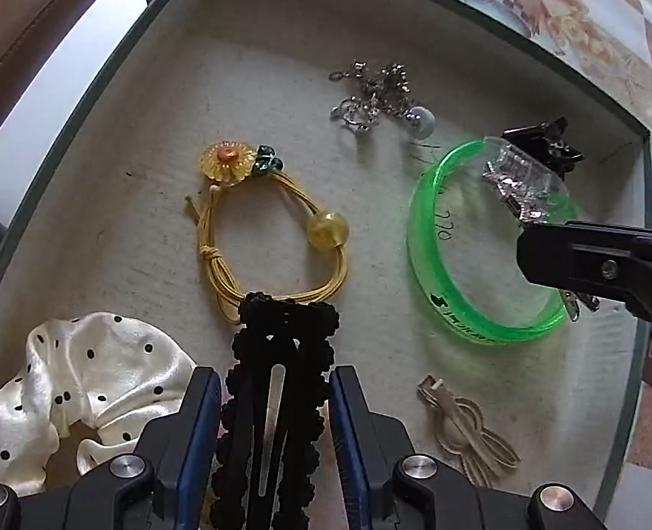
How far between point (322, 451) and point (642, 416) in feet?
0.551

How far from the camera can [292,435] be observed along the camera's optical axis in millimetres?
115

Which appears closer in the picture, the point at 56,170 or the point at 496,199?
the point at 56,170

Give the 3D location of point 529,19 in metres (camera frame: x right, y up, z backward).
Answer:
(0.121, 0.140, -0.219)

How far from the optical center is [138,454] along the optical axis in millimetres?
80

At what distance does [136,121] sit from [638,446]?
0.268 m

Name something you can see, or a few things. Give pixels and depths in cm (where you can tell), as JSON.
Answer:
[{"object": "beige knotted cord", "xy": [470, 432]}, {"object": "white satin polka-dot scrunchie", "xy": [77, 400], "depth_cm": 11.0}, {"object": "black scallop-edged snap clip", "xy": [272, 423], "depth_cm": 12.1}, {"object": "yellow cord hair tie", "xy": [270, 230]}]

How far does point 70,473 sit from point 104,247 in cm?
7.4

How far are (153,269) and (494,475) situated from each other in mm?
144

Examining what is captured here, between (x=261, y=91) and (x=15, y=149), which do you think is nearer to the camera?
(x=261, y=91)

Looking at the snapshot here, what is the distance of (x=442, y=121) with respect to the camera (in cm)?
17.9

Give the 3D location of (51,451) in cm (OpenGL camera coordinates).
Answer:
(-7.2, -5.1, -9.9)

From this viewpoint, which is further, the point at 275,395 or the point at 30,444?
the point at 275,395

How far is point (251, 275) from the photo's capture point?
0.483ft

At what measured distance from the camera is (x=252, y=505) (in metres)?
0.109

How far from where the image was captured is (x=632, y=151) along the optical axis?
0.181 m

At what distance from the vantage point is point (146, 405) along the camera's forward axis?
0.116m

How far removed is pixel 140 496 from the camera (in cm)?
7.0
